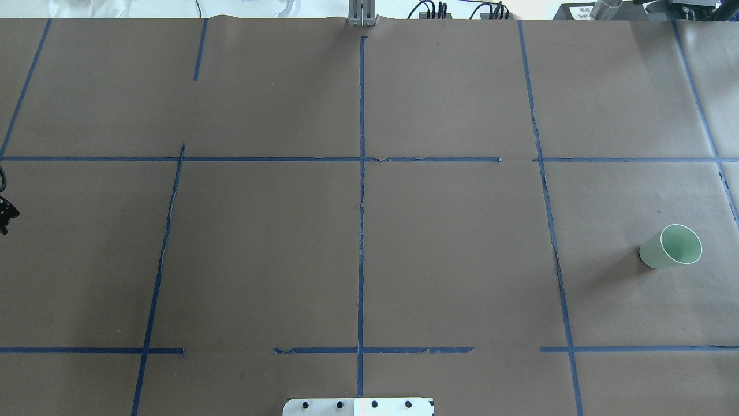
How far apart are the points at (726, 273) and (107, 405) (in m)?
1.211
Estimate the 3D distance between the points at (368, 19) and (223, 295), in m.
0.732
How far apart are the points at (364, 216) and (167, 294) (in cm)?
41.7
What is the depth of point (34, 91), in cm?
94.8
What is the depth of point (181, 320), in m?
0.771
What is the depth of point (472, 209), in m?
0.858
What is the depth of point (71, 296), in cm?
78.8
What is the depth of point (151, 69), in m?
0.978
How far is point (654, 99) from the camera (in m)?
0.963
